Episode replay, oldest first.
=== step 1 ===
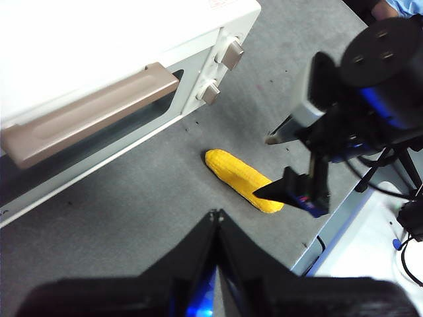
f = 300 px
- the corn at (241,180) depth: 429 mm.
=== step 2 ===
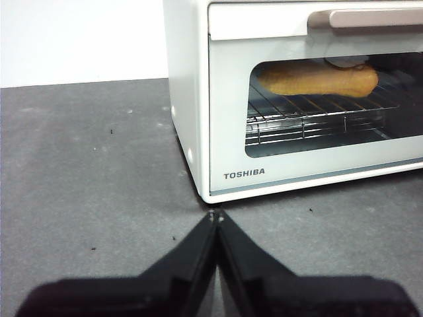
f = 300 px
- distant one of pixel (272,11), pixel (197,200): Pixel (197,200).
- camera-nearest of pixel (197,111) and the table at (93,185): Pixel (197,111).
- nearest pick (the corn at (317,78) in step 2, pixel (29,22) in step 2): The corn at (317,78) in step 2.
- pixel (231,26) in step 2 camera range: 213 mm.
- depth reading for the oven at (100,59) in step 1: 222 mm.
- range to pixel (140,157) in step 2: 404 mm.
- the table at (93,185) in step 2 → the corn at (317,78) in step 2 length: 281 mm.
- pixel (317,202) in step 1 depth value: 321 mm.
